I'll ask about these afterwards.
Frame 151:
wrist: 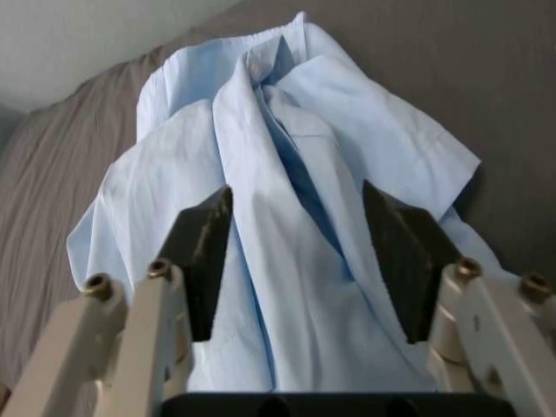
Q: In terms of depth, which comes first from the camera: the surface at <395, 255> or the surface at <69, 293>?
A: The surface at <395, 255>
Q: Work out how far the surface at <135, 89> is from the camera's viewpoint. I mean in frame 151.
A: 22.4 inches
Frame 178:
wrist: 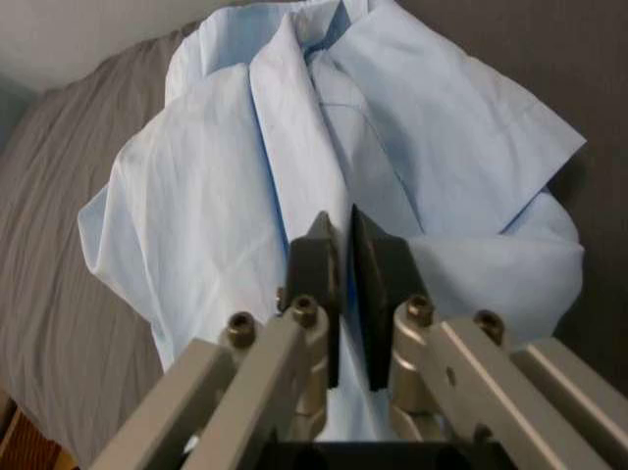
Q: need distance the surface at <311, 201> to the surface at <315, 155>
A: 0.6 inches
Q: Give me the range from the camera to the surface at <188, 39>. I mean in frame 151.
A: 21.1 inches
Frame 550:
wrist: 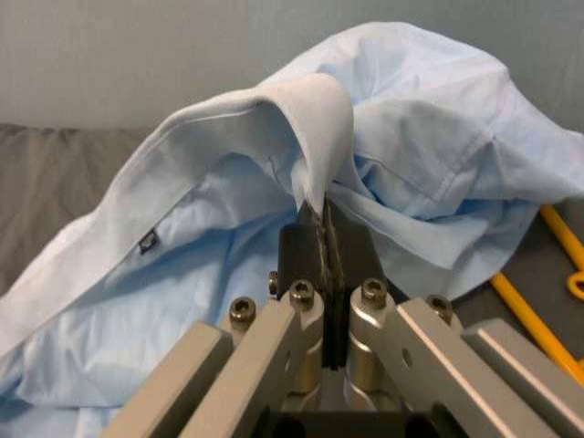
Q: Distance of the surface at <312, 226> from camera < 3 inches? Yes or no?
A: No
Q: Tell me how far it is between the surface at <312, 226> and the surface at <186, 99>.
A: 18.8 inches
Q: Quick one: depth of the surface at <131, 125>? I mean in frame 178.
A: 21.2 inches
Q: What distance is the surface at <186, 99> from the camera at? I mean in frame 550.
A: 20.8 inches
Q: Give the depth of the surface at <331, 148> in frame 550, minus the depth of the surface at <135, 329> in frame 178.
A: -8.9 inches
